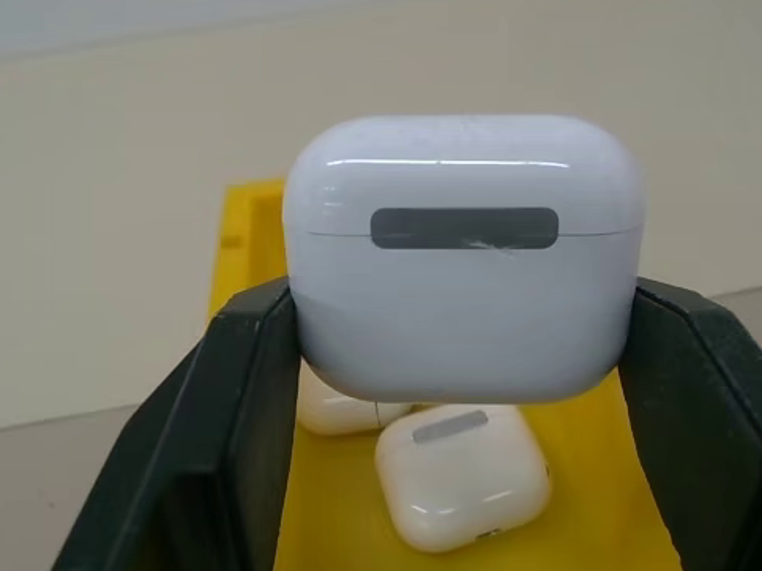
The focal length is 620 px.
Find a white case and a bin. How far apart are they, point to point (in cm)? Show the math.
White case: pixel (463, 248), depth ~ 8.2 cm
Bin: pixel (661, 442), depth ~ 8.0 cm
Difference across the image ~ 3.6 cm
Depth difference = 8.2 - 8.0 = 0.2 cm
Total distance = sqrt(difference across the image**2 + depth difference**2) = sqrt(3.6**2 + 0.2**2) = 3.6 cm
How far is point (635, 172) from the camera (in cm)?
8.2
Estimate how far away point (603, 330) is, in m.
0.085
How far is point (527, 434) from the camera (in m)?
0.189
